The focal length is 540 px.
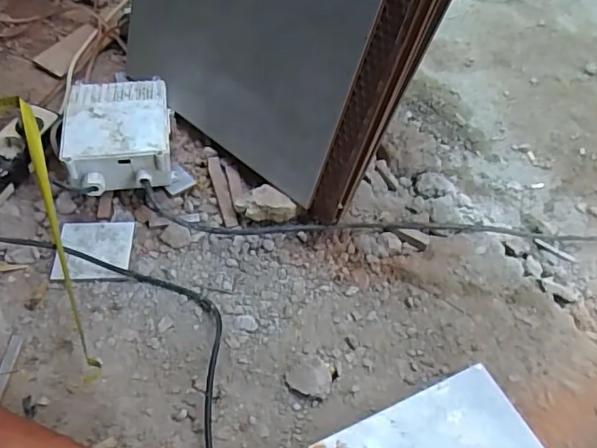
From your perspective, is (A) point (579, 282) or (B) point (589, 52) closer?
(A) point (579, 282)

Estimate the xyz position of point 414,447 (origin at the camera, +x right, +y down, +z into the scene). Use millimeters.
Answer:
(110, 214, 531)

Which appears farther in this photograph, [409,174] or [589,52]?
[589,52]

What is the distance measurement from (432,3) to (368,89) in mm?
104

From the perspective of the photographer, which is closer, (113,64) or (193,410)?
(193,410)

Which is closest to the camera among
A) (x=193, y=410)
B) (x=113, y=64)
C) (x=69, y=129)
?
(x=193, y=410)

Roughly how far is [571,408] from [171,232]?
0.492m

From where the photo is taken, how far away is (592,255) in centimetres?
87.4

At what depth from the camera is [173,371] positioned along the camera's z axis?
581mm

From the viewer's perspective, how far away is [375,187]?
0.749m

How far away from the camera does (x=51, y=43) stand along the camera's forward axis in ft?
2.960

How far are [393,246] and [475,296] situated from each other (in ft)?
0.375

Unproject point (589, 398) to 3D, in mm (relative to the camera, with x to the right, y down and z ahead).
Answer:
(312, 188, 608)

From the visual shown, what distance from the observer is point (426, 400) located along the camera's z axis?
55.8cm

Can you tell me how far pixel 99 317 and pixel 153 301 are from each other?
6.3 cm

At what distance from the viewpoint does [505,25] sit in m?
1.300

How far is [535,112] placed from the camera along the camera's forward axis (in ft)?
3.605

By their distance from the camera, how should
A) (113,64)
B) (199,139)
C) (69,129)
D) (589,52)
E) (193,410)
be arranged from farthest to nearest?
(589,52) > (113,64) > (199,139) > (69,129) > (193,410)

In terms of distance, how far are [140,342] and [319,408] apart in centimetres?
21.0

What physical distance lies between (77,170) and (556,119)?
2.990 feet

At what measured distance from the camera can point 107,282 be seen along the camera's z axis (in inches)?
24.94

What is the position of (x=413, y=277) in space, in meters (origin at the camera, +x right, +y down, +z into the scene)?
(0.142, 0.066, 0.680)

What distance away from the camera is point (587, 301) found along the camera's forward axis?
813 mm
